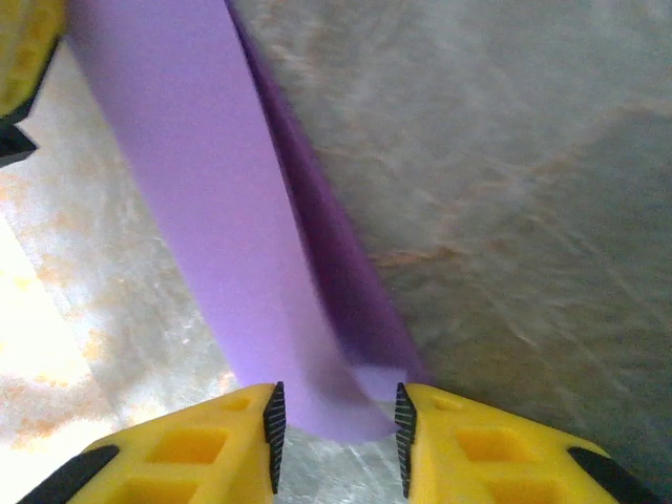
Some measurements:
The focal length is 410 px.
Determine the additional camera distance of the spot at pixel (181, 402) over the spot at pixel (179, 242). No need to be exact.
The additional distance from the camera to the spot at pixel (181, 402), beyond the spot at pixel (179, 242), is 11 cm.
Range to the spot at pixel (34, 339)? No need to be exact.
Relative to the camera, the spot at pixel (34, 339) sits at a depth of 61 cm.
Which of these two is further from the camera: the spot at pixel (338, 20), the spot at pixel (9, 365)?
Of the spot at pixel (338, 20) and the spot at pixel (9, 365), the one farther from the camera is the spot at pixel (9, 365).
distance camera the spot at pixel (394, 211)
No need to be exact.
The spot at pixel (394, 211) has a depth from the camera of 8 cm.
